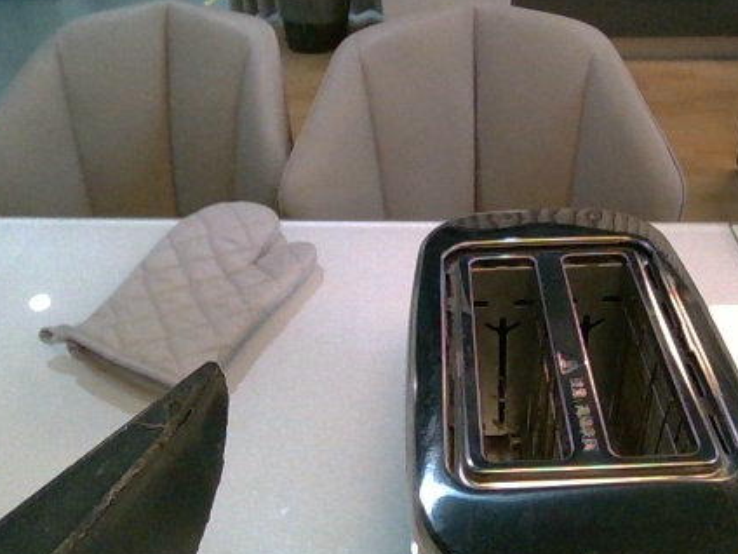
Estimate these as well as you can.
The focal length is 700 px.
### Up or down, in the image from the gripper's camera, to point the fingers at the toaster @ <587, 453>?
down

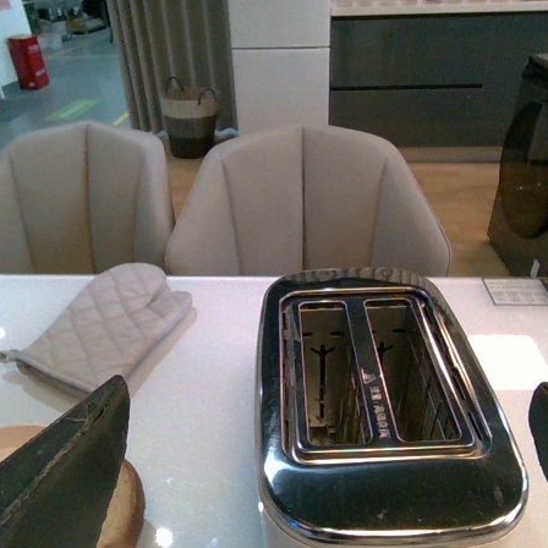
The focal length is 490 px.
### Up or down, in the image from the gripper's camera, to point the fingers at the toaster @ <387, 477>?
down

